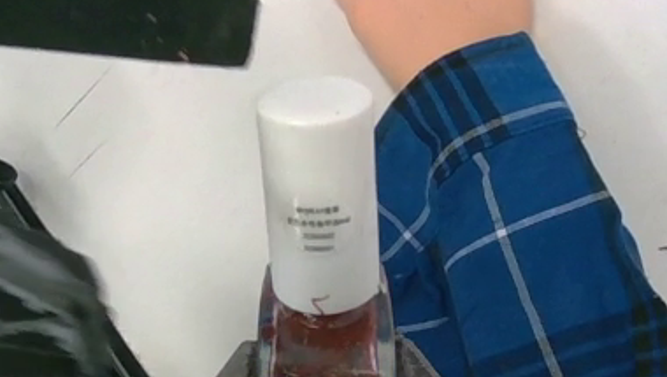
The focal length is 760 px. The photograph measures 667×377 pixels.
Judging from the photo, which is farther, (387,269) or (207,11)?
(387,269)

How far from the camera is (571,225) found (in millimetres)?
278

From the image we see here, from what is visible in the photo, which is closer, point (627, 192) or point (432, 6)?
point (627, 192)

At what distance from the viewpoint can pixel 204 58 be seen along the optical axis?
0.394ft

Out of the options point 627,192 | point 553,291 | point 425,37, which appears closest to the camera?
point 553,291

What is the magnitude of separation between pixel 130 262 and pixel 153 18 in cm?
31.7

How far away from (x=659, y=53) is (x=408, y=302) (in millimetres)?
159

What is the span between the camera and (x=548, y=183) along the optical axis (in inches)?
11.23

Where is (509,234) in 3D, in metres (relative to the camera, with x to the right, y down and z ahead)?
(0.066, 0.017, 0.283)

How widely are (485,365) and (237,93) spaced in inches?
8.95

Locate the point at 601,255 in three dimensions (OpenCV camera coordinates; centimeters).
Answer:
(9.8, 2.5, 27.6)

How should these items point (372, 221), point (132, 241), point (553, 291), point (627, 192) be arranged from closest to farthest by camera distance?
point (372, 221), point (553, 291), point (627, 192), point (132, 241)

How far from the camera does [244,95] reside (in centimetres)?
43.0

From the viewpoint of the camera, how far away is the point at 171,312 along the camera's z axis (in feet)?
1.282

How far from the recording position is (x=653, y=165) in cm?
32.4

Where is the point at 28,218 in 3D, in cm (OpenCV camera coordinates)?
(-18.5, 1.9, 46.0)

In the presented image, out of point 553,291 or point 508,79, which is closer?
point 553,291

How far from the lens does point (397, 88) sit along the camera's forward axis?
1.168 ft

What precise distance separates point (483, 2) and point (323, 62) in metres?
0.100

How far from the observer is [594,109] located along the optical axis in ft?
1.135

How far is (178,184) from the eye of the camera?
42.4 cm

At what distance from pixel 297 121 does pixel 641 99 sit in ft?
0.934

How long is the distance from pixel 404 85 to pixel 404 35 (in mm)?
22
